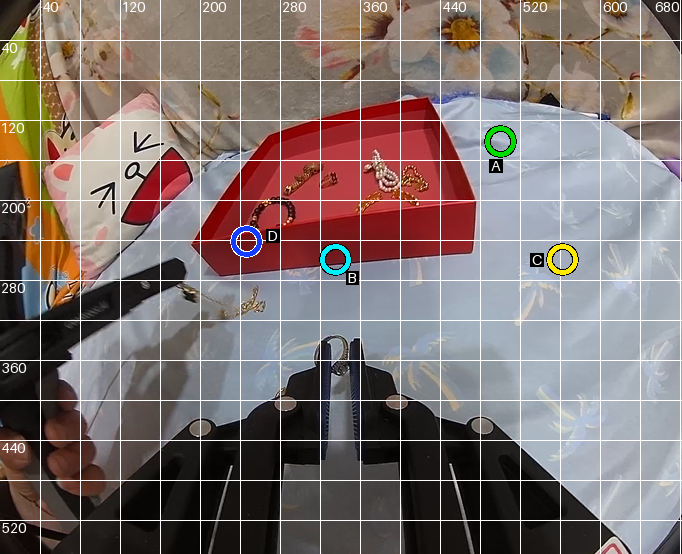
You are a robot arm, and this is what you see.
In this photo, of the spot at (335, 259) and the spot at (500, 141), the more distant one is the spot at (500, 141).
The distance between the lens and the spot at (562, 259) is 16 cm.
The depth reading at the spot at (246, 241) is 21 cm.
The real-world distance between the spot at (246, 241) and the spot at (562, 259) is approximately 25 cm.
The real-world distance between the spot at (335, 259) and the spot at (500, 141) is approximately 26 cm.
